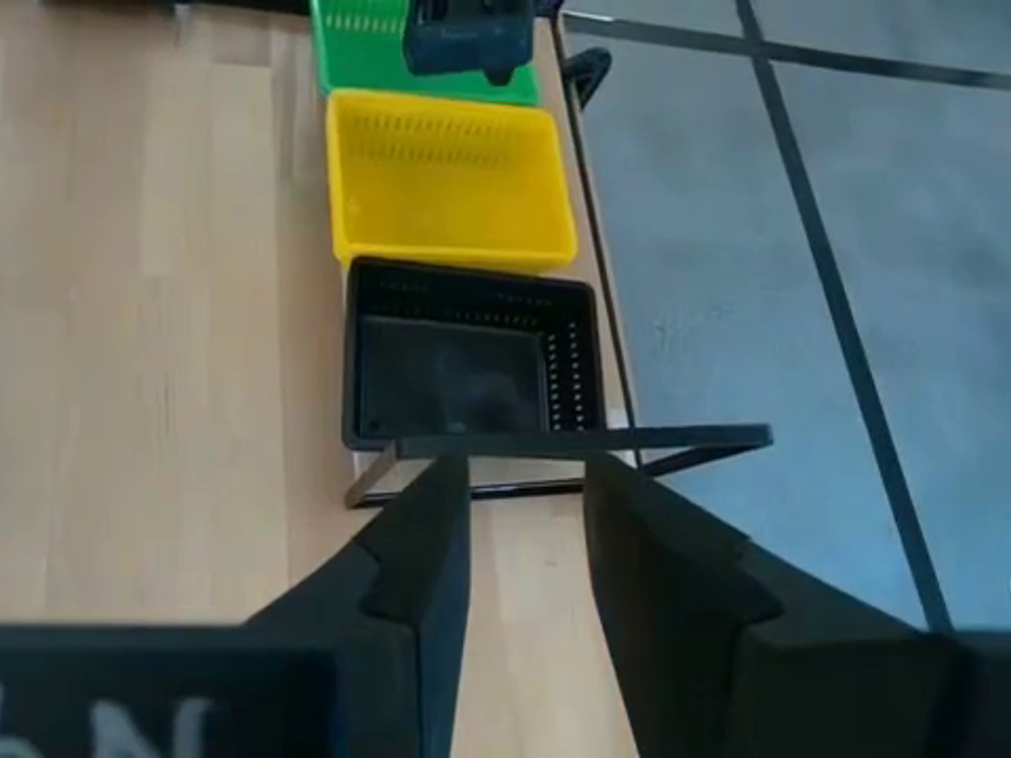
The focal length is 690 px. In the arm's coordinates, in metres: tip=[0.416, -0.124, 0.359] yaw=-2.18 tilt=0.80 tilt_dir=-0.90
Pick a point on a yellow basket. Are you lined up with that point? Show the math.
Yellow basket: at (447, 182)
Going straight down, the gripper lands at: (302, 615)
Error right in the image ≈ 0.074 m
Error up in the image ≈ 0.301 m
Image right, in the arm's axes = (cos(yaw), sin(yaw)) = (cos(-2.18), sin(-2.18)) = (-0.572, -0.820)
Image up, in the arm's axes = (-sin(yaw), cos(yaw)) = (0.820, -0.572)
Move = error right × image right + error up × image up = 0.074 × (-0.572, -0.820) + 0.301 × (0.820, -0.572) = (0.204, -0.233) m
Goal = tip + move = (0.416, -0.124) + (0.204, -0.233) = (0.620, -0.357) m
Distance to move = √(0.204² + (-0.233)²) = 0.310 m
Lined up (within 0.02 m)? 0.310 ≥ 0.02, so no
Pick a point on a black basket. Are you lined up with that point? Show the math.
Black basket: at (472, 358)
Going straight down, the gripper lands at: (302, 615)
Error right in the image ≈ 0.096 m
Error up in the image ≈ 0.166 m
Image right, in the arm's axes = (cos(yaw), sin(yaw)) = (cos(-2.18), sin(-2.18)) = (-0.572, -0.820)
Image up, in the arm's axes = (-sin(yaw), cos(yaw)) = (0.820, -0.572)
Move = error right × image right + error up × image up = 0.096 × (-0.572, -0.820) + 0.166 × (0.820, -0.572) = (0.081, -0.174) m
Goal = tip + move = (0.416, -0.124) + (0.081, -0.174) = (0.497, -0.298) m
Distance to move = √(0.081² + (-0.174)²) = 0.192 m
Lined up (within 0.02 m)? 0.192 ≥ 0.02, so no
